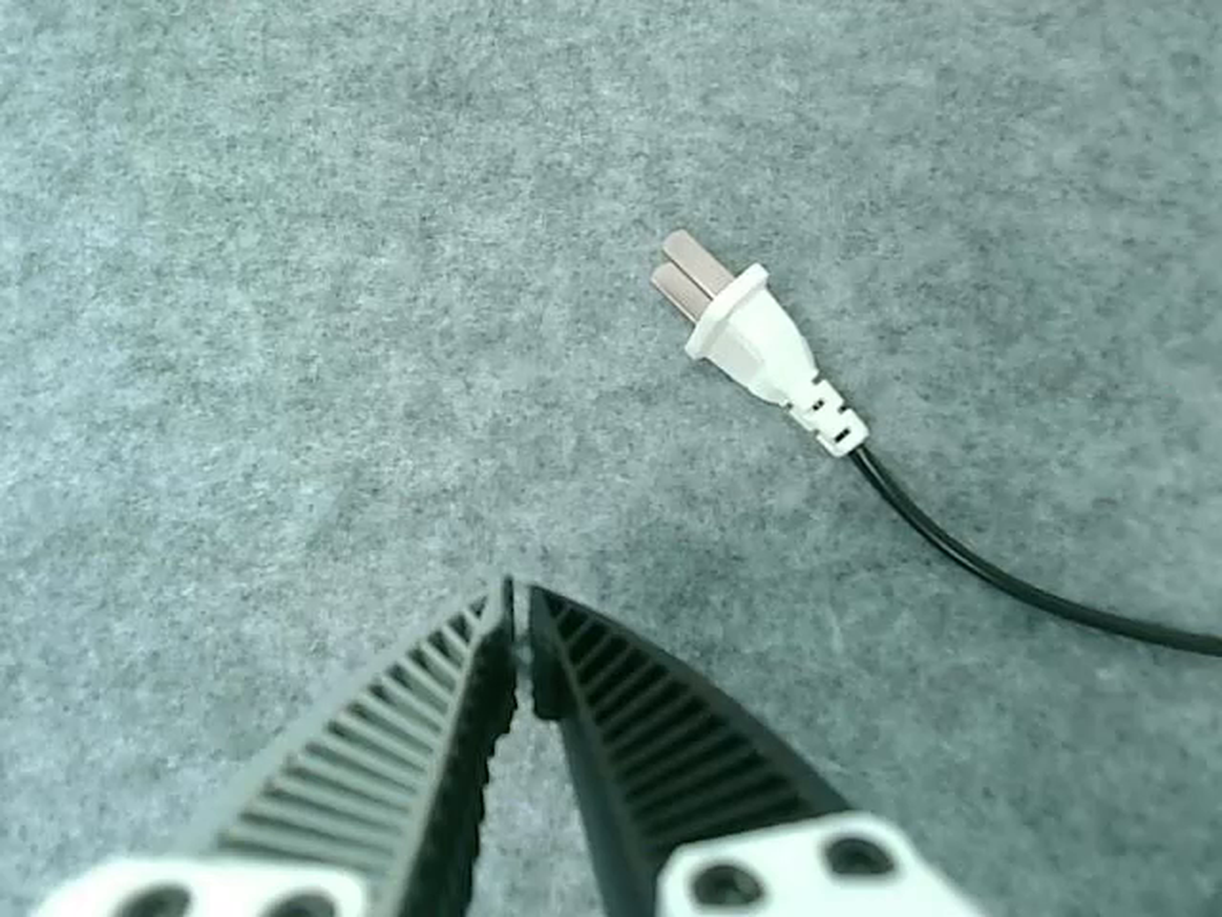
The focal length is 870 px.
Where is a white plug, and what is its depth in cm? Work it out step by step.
Location: (745, 335)
Edges: (676, 234), (798, 423)
Size in pixels = √((798 − 676)² + (423 − 234)²) = 225 px
True size ≈ 4.1 cm
Depth = focal length × true size ÷ size in pixels = 870 × 4.1 ÷ 225 = 15.9 cm
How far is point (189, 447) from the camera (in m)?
0.17
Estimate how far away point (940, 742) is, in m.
0.15
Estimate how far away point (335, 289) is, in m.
0.17
